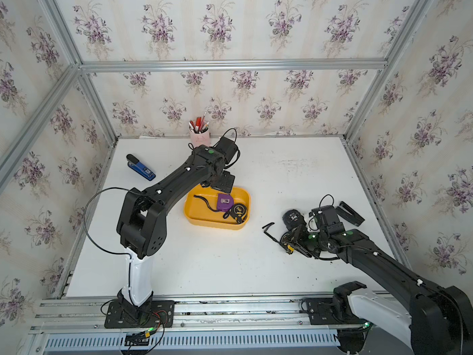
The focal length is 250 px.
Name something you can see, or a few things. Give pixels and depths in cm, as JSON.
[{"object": "blue stapler", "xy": [135, 165], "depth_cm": 108.2}, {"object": "aluminium mounting rail", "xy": [275, 322], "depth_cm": 73.8}]
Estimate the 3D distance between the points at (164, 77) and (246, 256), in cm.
77.2
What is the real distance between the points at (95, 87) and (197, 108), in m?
0.436
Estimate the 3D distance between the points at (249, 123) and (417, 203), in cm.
73.7
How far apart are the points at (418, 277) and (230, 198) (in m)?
0.620
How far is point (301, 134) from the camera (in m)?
1.269
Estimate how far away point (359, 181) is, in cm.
108.1
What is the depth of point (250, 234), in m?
0.919
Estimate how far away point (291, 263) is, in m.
0.849
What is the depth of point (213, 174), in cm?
66.7
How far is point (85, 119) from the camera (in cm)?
104.0
